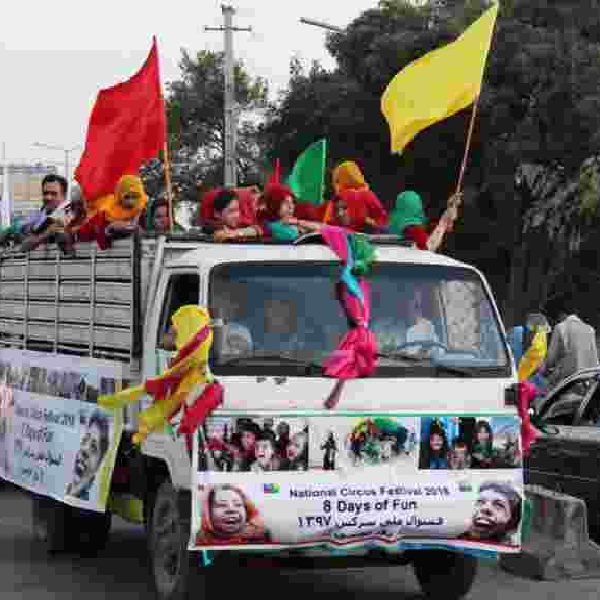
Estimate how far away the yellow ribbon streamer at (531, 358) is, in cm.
1121.1
